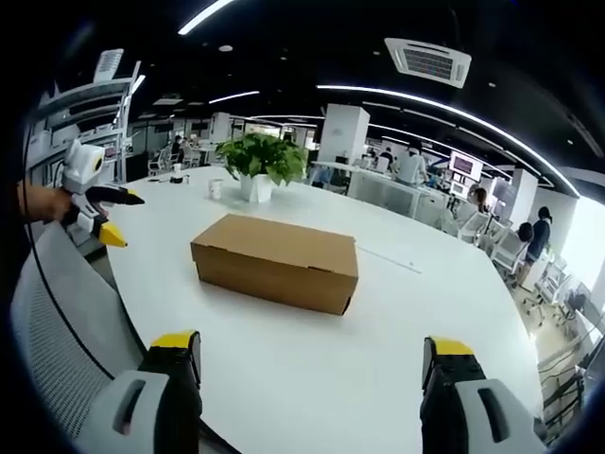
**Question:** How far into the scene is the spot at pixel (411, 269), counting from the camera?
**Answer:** 528 mm

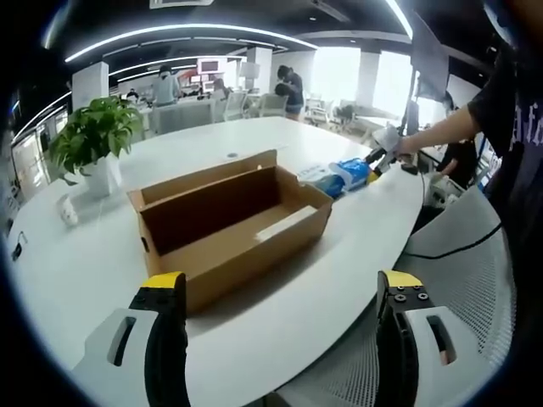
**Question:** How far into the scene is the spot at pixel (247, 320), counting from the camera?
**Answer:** 204 mm

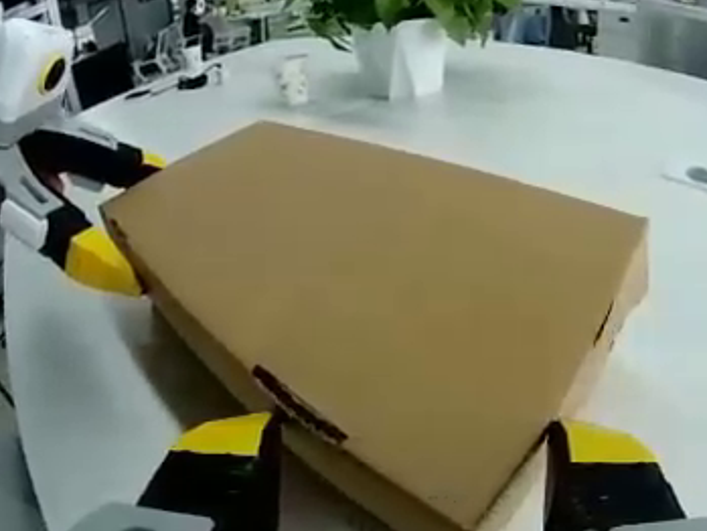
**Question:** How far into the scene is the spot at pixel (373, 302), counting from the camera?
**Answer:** 141 mm

